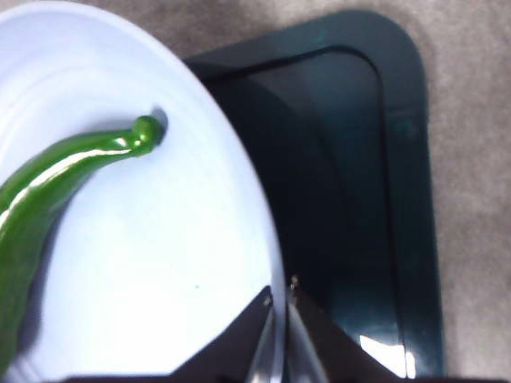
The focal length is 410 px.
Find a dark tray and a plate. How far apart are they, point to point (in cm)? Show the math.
Dark tray: pixel (321, 95), depth ≈ 13.9 cm
Plate: pixel (163, 246), depth ≈ 16.6 cm
Offset in the image plane ≈ 8.1 cm
Depth offset = 16.6 − 13.9 = 2.7 cm
Total distance = √(offset in the image plane² + depth offset²) = √(8.1² + 2.7²) = 8.5 cm
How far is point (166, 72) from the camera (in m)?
0.136
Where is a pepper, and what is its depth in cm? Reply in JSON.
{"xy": [20, 214], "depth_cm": 16.8}
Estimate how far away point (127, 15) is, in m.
0.175
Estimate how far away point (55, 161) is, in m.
0.162
